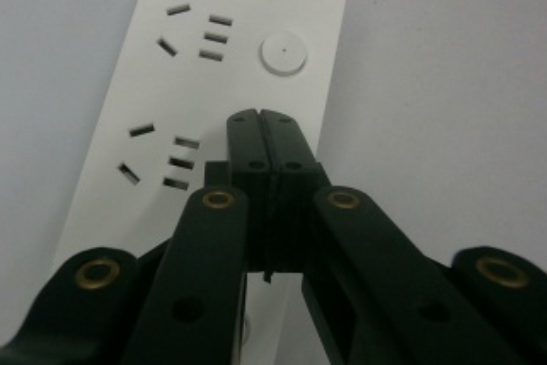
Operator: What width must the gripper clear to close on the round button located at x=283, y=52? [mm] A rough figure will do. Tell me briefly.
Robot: Approximately 14 mm.
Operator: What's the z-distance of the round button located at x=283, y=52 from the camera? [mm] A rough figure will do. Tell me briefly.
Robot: I'd estimate 119 mm.
